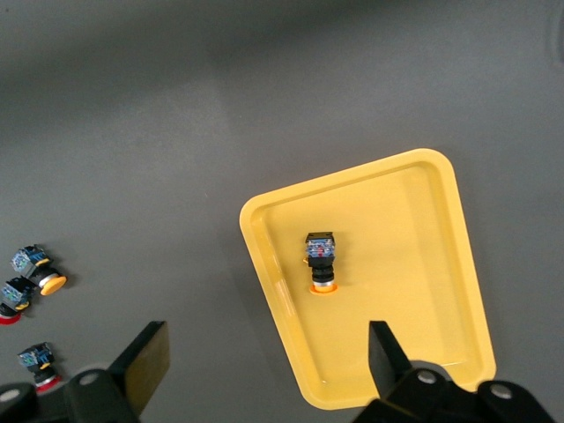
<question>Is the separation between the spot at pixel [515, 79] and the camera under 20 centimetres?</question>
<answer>no</answer>
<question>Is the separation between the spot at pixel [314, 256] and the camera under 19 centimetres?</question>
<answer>no</answer>
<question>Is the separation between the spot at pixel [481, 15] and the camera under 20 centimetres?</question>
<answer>no</answer>
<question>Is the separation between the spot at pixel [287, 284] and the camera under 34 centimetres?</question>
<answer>no</answer>
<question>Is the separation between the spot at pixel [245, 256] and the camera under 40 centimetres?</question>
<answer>no</answer>
